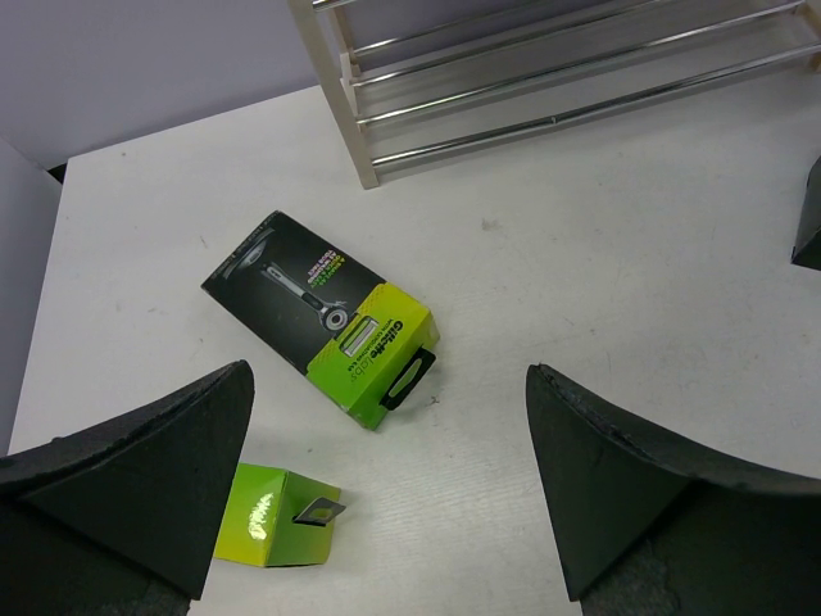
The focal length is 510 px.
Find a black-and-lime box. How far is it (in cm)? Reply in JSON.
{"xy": [349, 327], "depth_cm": 38.4}
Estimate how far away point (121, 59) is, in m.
0.536
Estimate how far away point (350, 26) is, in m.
0.547
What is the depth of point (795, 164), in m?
0.427
